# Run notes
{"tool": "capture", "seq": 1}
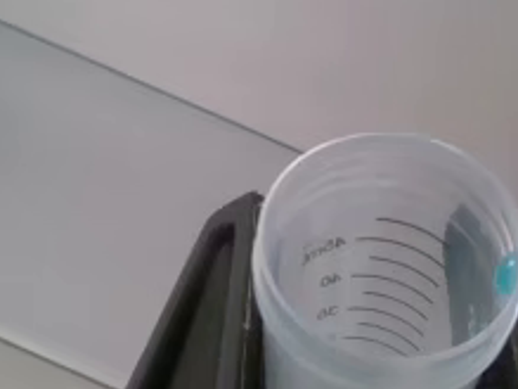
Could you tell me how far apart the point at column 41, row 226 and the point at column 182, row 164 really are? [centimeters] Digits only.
22.7
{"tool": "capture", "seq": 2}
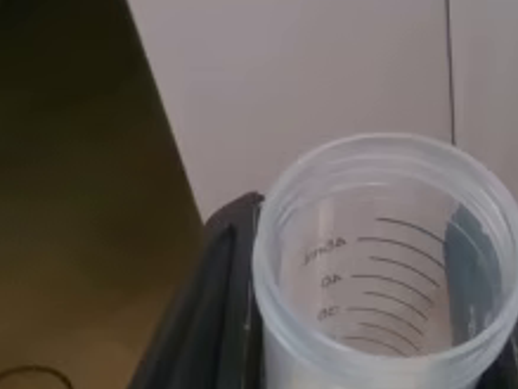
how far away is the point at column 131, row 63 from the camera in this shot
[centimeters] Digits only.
236.0
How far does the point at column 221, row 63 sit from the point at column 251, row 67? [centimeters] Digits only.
4.2
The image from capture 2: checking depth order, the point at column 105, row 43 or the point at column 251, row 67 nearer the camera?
point at column 251, row 67
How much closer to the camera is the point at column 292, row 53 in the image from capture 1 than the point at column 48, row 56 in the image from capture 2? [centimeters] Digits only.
157.1
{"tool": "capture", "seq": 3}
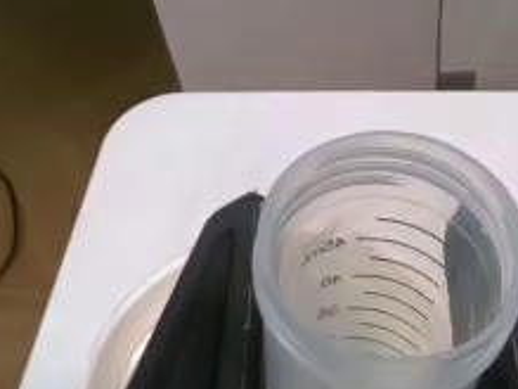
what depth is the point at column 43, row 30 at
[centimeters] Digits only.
159.9
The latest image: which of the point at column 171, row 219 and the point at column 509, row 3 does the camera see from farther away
point at column 509, row 3
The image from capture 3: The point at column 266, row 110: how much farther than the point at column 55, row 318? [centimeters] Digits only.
4.8
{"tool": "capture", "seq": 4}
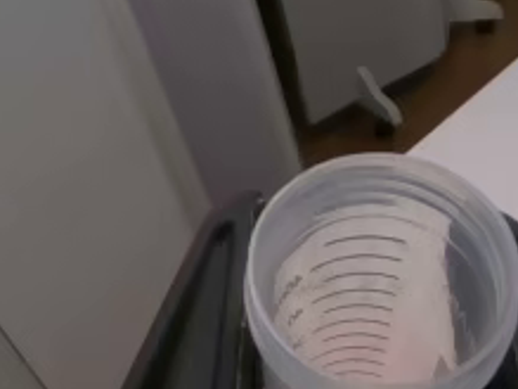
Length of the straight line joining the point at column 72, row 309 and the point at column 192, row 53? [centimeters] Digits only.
45.3
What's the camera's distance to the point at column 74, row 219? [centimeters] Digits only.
111.4
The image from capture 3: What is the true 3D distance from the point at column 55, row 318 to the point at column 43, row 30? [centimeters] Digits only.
143.6
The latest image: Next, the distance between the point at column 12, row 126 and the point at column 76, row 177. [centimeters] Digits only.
10.6
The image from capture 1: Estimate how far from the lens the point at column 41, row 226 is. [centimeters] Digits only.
112.3
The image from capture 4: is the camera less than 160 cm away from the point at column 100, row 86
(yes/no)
Yes.
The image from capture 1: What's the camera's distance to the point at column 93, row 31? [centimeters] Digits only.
106.6
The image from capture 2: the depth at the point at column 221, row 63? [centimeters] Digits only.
104.0
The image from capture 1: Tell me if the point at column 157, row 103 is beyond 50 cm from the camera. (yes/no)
Yes.
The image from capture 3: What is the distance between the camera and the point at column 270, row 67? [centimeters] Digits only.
113.7
